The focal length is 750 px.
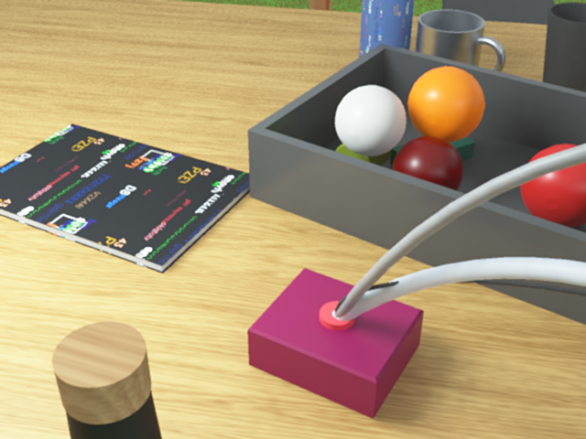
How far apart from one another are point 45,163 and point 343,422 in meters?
0.441

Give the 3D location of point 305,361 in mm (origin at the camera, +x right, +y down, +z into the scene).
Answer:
(9, 98, 519)

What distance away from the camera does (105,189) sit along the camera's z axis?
738mm

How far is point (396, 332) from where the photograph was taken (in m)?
0.530

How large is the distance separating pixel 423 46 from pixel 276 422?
0.573 m

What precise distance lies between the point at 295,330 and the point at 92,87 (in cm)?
55.2

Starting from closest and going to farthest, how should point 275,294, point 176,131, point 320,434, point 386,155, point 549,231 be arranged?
point 320,434 → point 549,231 → point 275,294 → point 386,155 → point 176,131

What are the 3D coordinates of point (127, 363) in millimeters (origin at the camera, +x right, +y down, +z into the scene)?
(-53, 46, 240)

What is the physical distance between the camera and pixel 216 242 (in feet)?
2.237

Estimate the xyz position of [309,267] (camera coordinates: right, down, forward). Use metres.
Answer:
(0.014, 0.042, 0.652)

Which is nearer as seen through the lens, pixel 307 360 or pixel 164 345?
pixel 307 360

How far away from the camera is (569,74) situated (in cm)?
90.4

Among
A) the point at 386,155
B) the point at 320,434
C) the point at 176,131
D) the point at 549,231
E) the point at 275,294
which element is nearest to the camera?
the point at 320,434

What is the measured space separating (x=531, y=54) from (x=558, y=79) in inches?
5.69

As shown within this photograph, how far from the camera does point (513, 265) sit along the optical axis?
1.350 feet

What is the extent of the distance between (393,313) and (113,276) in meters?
0.246

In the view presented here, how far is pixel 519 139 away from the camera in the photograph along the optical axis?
825 mm

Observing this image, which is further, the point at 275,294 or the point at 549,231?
the point at 275,294

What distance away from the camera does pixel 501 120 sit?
82.6 cm

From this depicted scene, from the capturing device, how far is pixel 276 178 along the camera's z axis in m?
0.711

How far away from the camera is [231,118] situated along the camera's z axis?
88.4cm

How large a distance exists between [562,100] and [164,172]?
416 millimetres
